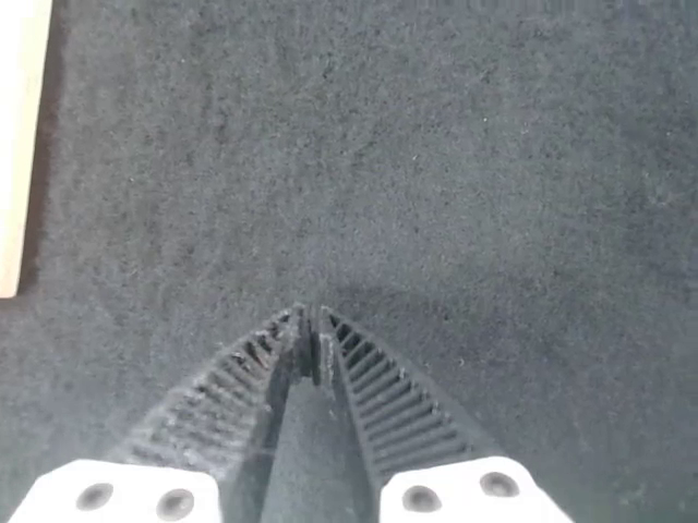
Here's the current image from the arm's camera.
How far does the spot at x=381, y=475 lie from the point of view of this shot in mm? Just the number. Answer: 79
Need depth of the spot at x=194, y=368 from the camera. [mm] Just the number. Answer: 135
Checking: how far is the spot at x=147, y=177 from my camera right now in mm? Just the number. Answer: 139
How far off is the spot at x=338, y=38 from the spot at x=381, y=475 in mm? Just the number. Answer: 115
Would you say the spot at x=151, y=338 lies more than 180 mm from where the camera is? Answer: Nope
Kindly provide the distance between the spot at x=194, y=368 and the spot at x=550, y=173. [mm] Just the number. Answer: 111
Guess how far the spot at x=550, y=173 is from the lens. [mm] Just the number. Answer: 138
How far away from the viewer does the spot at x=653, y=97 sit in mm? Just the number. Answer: 139
